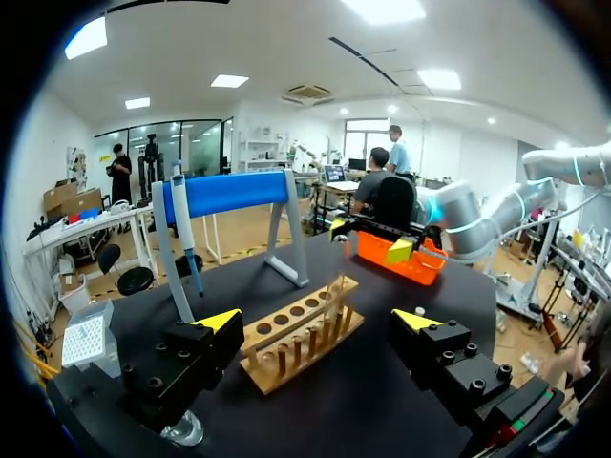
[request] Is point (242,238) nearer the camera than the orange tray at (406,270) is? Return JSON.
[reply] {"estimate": false}
